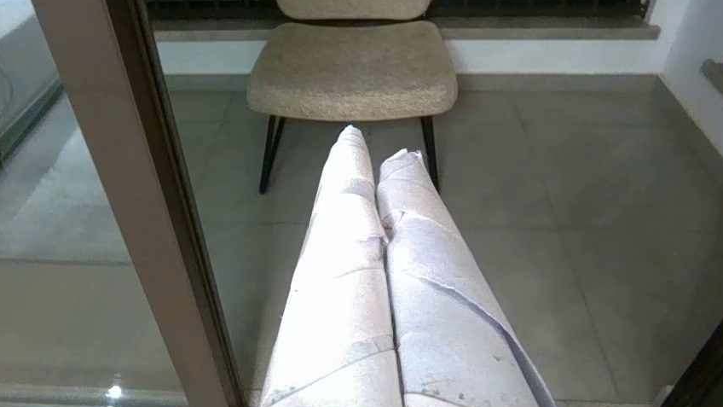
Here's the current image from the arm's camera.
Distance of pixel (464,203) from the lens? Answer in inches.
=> 70.6 inches
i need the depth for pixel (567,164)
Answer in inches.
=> 75.7 inches
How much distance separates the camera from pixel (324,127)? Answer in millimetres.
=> 2074 millimetres
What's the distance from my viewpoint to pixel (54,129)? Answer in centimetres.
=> 67.5 centimetres
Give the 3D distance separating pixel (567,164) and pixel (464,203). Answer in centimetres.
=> 41.1 centimetres
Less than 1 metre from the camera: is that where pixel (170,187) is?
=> Yes
